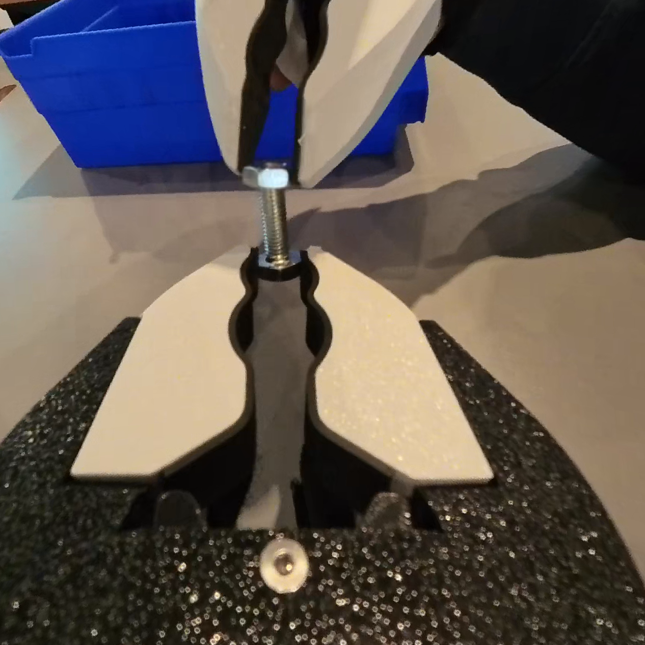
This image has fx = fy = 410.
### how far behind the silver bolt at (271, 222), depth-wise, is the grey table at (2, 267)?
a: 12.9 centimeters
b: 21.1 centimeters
a

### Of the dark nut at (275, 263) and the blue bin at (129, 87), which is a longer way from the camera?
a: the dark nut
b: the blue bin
b

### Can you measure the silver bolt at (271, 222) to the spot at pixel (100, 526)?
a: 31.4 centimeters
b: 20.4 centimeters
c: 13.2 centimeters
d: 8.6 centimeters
d

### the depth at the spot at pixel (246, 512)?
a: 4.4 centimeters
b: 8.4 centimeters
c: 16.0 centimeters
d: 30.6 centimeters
c

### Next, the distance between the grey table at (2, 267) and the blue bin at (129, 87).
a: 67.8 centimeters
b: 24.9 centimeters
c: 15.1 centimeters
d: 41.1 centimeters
c

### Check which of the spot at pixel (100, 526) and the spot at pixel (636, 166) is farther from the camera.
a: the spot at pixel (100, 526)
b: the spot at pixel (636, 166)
b

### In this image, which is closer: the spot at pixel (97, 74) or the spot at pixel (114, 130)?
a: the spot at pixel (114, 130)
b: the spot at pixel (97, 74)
b

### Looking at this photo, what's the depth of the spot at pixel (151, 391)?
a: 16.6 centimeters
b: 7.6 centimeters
b

